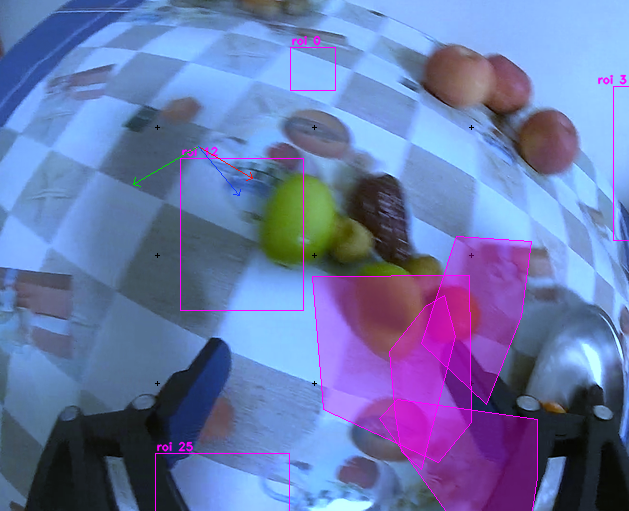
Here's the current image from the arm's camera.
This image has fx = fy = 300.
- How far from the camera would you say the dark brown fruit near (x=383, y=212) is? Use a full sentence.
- Along the camera's viewing axis, the dark brown fruit near (x=383, y=212) is 161 mm out.
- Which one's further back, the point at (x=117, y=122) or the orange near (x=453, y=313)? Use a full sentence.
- Of the point at (x=117, y=122) and the orange near (x=453, y=313), the one with the larger depth is the point at (x=117, y=122).
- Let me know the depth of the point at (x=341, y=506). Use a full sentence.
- From the viewpoint of this photo, the point at (x=341, y=506) is 123 mm away.
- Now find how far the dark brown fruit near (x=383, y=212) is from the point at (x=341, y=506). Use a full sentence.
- As the crow flies, the point at (x=341, y=506) to the dark brown fruit near (x=383, y=212) is 174 mm.
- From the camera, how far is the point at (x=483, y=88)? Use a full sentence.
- The distance from the camera to the point at (x=483, y=88) is 214 mm.
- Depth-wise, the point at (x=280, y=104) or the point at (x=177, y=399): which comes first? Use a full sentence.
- In this photo, of the point at (x=280, y=104) and the point at (x=177, y=399), the one closer to the camera is the point at (x=177, y=399).
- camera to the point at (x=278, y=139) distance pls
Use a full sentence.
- From the lens, the point at (x=278, y=139) is about 191 mm away.
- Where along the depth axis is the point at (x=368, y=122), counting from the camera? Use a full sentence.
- In this image, the depth of the point at (x=368, y=122) is roughly 210 mm.
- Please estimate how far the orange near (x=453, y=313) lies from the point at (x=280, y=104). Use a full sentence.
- The estimated distance from the point at (x=280, y=104) to the orange near (x=453, y=313) is 185 mm.
